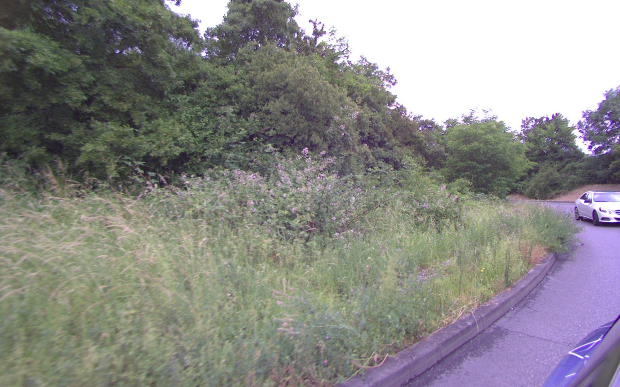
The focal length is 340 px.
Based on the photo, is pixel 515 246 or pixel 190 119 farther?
pixel 190 119

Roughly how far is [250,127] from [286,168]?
1870mm

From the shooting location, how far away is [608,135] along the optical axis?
31678 millimetres

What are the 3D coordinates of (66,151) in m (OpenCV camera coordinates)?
(-5.86, -0.96, 8.06)

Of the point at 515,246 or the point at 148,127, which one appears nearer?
the point at 515,246

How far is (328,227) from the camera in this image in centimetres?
596

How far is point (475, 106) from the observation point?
70.9 feet

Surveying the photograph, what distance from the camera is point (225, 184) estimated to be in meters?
7.50

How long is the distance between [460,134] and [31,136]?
16650 millimetres

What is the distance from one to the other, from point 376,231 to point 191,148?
5.02 meters

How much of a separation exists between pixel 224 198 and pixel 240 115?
12.6 ft

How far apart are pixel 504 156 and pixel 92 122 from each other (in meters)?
17.0

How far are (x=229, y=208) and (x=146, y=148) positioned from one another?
2.92 m

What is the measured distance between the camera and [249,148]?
911 centimetres

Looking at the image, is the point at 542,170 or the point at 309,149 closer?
the point at 309,149

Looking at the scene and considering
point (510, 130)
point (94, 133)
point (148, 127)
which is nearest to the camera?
point (94, 133)

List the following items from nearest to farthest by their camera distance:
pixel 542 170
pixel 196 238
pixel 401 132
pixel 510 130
pixel 196 238, pixel 401 132, pixel 510 130, pixel 542 170

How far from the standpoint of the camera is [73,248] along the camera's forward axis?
13.6 feet

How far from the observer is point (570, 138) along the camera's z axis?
40631 millimetres

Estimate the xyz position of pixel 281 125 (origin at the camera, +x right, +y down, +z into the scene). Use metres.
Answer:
(-0.73, -1.71, 8.72)

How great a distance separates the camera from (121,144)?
7088mm

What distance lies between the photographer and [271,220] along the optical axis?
4971mm

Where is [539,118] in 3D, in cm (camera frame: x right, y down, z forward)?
(3045, -963, 4428)
